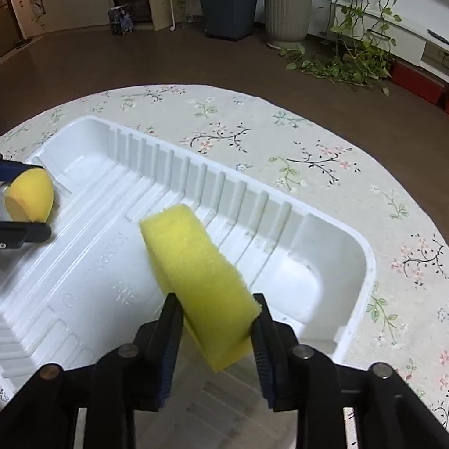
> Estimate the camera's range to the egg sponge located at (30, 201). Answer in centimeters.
Looks like 15.6 centimeters.
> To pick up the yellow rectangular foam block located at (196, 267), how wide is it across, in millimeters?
About 25 millimeters.
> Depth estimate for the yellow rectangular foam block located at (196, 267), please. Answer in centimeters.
Roughly 10.6 centimeters from the viewpoint.
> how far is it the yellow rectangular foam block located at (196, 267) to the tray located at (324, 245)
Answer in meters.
It comes to 0.085 meters.
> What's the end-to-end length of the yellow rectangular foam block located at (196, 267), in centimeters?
I make the yellow rectangular foam block located at (196, 267) about 7.4 centimeters.
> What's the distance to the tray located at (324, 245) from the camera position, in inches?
Roughly 5.9 inches.
